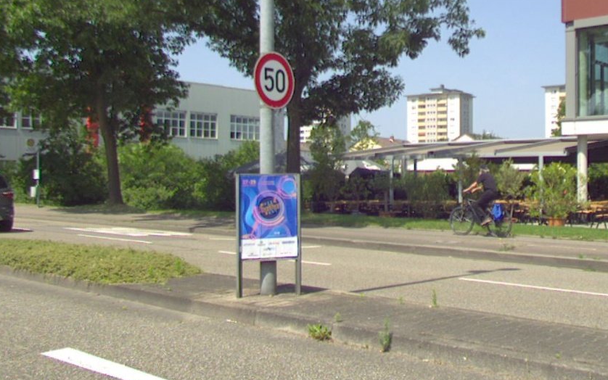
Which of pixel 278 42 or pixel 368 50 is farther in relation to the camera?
pixel 278 42

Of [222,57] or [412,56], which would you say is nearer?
[412,56]

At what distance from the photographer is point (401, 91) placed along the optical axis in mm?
25656

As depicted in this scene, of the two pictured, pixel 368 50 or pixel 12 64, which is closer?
pixel 368 50

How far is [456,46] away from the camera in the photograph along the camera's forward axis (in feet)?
73.7

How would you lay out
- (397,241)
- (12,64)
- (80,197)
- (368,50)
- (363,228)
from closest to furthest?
(397,241) < (363,228) < (368,50) < (12,64) < (80,197)

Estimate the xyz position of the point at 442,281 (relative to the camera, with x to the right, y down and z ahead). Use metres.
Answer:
(2.09, 1.33, 10.82)

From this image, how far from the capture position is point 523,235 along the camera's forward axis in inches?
667

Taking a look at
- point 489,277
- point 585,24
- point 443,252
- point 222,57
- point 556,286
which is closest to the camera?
point 556,286

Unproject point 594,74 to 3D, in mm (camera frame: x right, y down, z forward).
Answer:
(12663, -4868, 30341)

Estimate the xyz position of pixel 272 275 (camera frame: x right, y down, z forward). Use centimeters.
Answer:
(-45, 125, 1106)

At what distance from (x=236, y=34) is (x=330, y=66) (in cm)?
329

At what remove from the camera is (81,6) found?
23.2 metres

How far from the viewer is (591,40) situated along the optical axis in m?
27.1

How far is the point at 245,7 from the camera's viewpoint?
24.4m

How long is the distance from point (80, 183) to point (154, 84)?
593 inches

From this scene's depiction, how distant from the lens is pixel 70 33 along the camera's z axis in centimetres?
2960

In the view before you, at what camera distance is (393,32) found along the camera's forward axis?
21.2 meters

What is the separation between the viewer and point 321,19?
24.5 m

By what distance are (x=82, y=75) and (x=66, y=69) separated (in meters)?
1.49

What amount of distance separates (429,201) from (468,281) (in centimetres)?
1540

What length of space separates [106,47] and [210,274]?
71.4 feet

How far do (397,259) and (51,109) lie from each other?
82.7 feet
